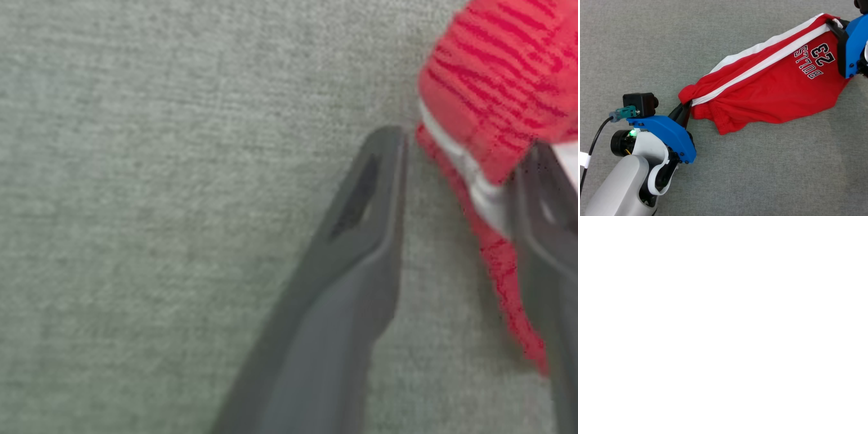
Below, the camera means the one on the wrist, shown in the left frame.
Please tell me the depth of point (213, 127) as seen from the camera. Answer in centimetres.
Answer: approximately 12.1 cm
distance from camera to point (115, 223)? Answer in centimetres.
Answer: approximately 11.7 cm
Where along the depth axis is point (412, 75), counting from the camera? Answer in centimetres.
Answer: approximately 12.5 cm
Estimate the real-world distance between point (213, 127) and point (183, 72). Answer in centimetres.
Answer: approximately 1.2 cm
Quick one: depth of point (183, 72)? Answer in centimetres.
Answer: approximately 12.3 cm
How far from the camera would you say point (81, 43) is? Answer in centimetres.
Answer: approximately 12.3 cm
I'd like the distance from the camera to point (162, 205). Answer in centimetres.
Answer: approximately 11.8 cm
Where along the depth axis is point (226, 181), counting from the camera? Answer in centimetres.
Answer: approximately 11.9 cm
